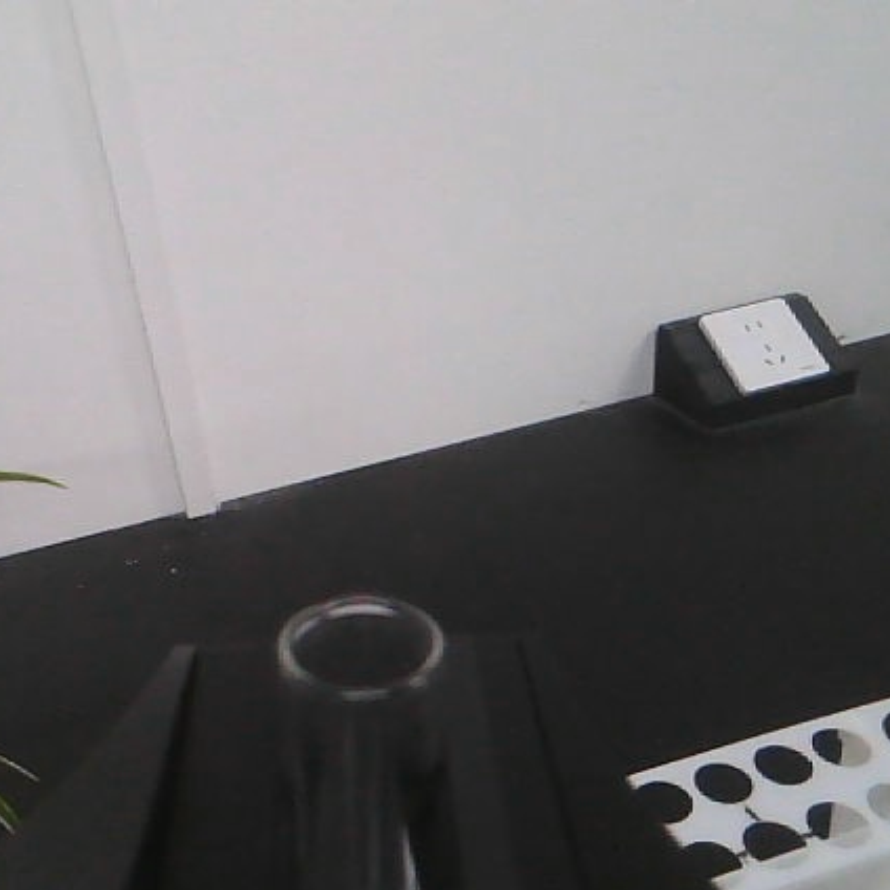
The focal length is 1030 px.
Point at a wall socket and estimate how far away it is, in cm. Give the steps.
Pixel: (760, 341)
Opposite edges: (718, 356), (806, 333)
Size in the image = sqrt((806 - 718)^2 + (356 - 333)^2) = 91 px
True size: about 8.5 cm
Distance from the camera = focal length * true size / size in the image = 1030 * 8.5 / 91 = 96.2 cm
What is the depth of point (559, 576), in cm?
73.5
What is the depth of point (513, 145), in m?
0.821
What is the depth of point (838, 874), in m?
0.396
